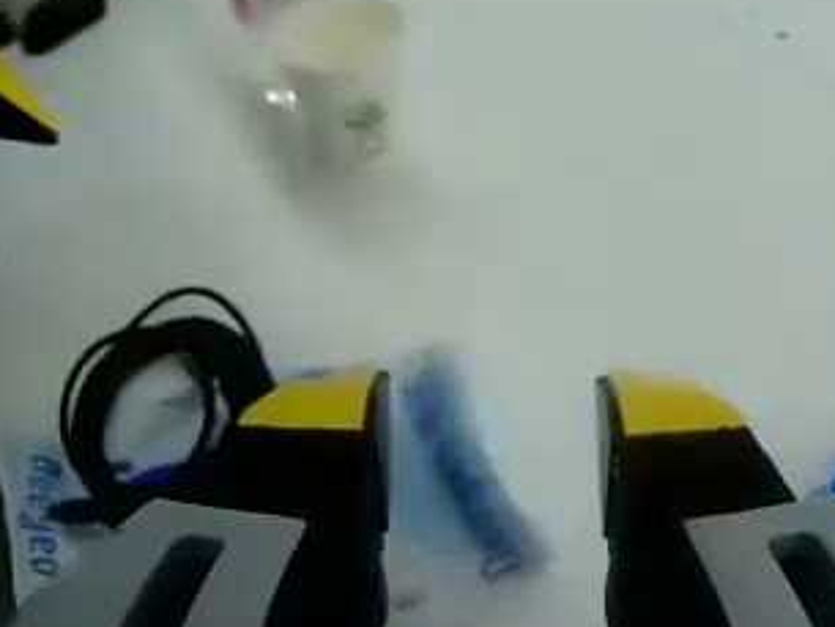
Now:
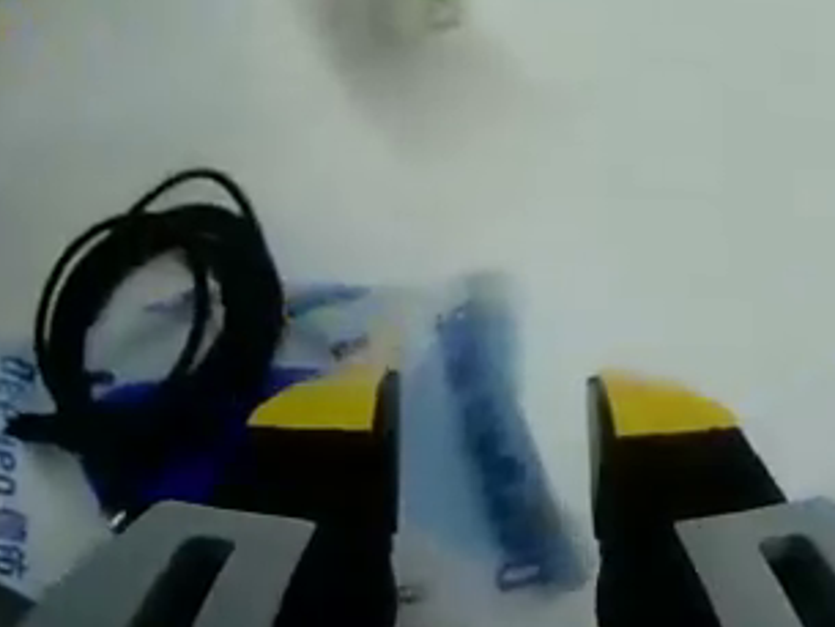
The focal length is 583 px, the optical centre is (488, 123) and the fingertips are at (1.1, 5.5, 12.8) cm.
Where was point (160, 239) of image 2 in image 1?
[159, 346]
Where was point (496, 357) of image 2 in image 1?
[454, 411]
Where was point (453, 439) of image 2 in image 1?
[427, 472]
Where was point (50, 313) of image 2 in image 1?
[66, 416]
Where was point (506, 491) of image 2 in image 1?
[478, 508]
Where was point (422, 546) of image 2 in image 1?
[407, 550]
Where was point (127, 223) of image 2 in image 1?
[127, 336]
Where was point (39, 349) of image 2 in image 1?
[68, 445]
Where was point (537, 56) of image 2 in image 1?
[453, 169]
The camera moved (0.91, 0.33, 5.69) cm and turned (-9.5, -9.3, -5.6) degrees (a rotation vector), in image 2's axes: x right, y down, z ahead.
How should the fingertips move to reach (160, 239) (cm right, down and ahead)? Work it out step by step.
Match in image 1: (159, 346)
Lens distortion: too large to triangulate
Estimated depth ≈ 19.9 cm
Right of the camera ≈ -12.8 cm
Down from the camera ≈ 4.6 cm
Offset = (right, down, depth) − fingertips = (-12.8, 4.6, 19.9) − (1.1, 5.5, 12.8) = (-13.9, -0.9, 7.1) cm
Between the fingers? no
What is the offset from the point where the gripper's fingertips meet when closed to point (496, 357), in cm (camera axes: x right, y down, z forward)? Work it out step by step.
Match in image 1: (454, 411)
Lens distortion: too large to triangulate
Estimated depth ≈ 17.2 cm
Right of the camera ≈ 0.3 cm
Down from the camera ≈ 7.3 cm
Offset = (right, down, depth) − fingertips = (0.3, 7.3, 17.2) − (1.1, 5.5, 12.8) = (-0.8, 1.8, 4.4) cm
Between the fingers? no
